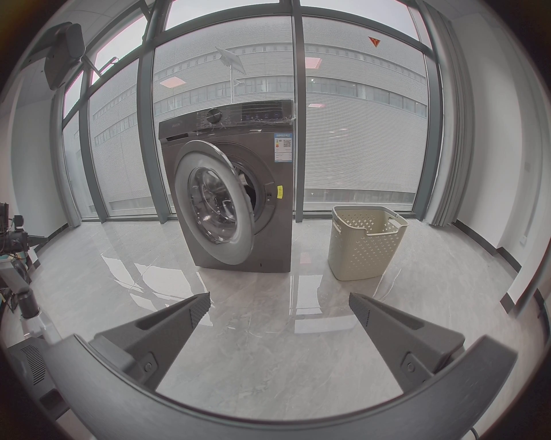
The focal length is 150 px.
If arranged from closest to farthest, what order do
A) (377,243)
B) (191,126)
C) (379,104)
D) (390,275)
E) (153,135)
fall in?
(191,126) → (377,243) → (390,275) → (379,104) → (153,135)

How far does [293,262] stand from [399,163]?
4.822 feet

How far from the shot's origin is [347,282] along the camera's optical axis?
29.18 inches

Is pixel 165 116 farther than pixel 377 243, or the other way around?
pixel 165 116

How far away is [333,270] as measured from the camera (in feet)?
2.62

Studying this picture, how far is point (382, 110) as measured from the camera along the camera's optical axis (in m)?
0.97

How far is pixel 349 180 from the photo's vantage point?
132.6 centimetres

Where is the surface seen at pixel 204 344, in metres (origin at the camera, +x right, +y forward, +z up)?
(-0.295, 0.456, -0.512)

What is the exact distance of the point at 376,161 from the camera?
1217 millimetres

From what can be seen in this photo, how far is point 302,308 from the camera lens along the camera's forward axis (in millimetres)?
624

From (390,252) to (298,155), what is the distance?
933mm

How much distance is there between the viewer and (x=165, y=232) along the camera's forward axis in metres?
1.25

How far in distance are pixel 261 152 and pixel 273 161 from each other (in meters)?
0.06

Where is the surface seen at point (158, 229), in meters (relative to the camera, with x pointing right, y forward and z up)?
(-1.255, 1.318, -0.099)

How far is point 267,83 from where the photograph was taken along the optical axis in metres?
0.97

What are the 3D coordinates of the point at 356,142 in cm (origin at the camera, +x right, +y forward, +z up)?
(70.7, 114.4, 68.8)

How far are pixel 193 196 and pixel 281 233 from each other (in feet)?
1.45

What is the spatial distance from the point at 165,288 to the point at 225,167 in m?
0.81

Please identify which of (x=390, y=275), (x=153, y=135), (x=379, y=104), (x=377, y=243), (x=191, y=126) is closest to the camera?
(x=191, y=126)

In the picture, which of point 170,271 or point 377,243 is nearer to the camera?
point 377,243

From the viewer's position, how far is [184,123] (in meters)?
0.48

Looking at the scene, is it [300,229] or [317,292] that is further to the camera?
[300,229]

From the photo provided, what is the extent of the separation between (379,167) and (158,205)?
231.0 centimetres
